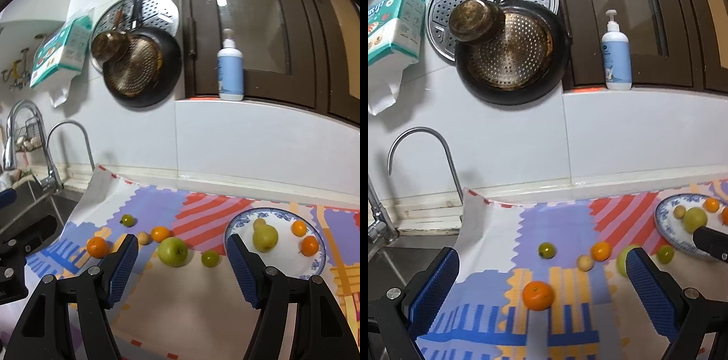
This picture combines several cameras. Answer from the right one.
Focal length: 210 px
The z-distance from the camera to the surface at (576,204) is 18.6 in.
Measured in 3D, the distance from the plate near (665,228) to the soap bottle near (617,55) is 13.9 in.
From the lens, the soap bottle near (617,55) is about 14.6 in away.
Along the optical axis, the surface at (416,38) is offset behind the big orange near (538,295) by 2.8 in.
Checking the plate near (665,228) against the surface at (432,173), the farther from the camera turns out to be the surface at (432,173).
